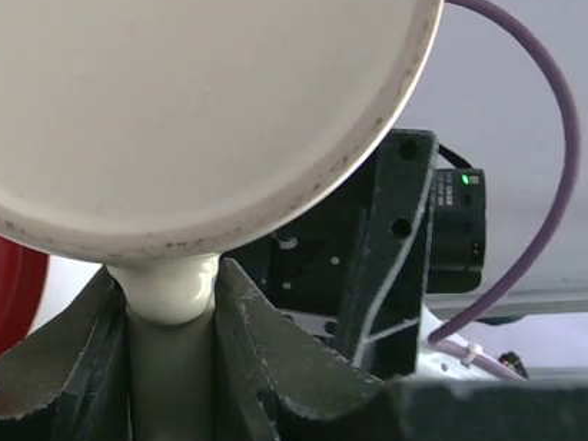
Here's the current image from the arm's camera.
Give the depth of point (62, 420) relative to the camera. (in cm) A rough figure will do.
Close to 6 centimeters.
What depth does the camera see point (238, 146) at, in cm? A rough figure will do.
I'd estimate 9 centimeters.
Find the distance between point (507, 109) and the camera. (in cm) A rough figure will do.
Maybe 65 centimeters.
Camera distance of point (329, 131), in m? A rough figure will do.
The depth is 0.09 meters.
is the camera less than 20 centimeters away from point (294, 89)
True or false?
True.
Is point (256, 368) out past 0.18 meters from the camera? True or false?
False.
